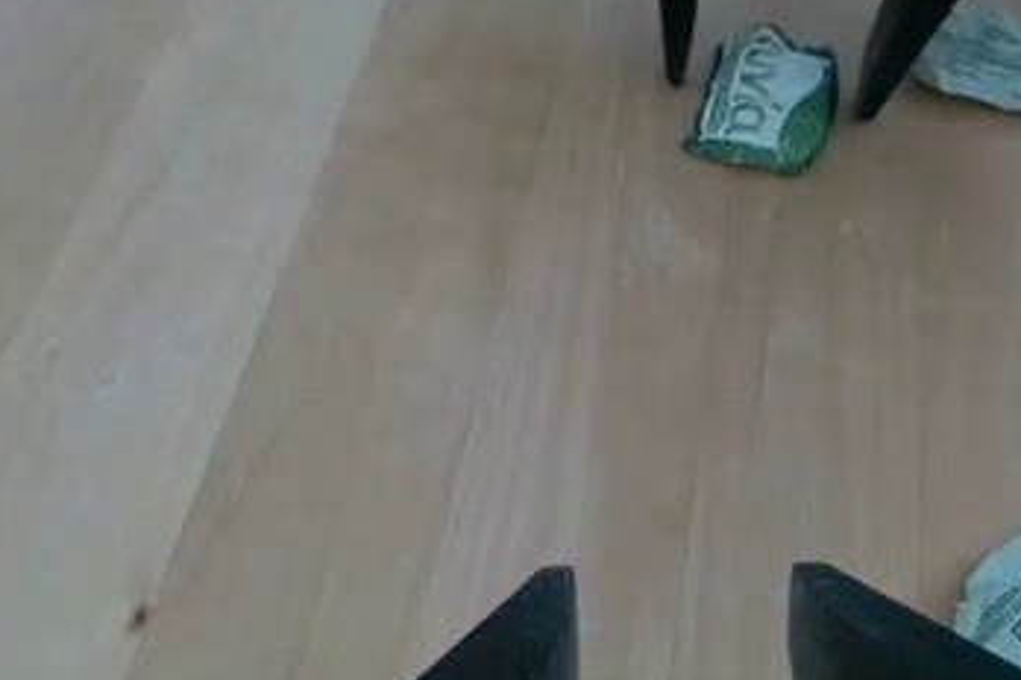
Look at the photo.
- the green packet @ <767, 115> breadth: 3.1 cm
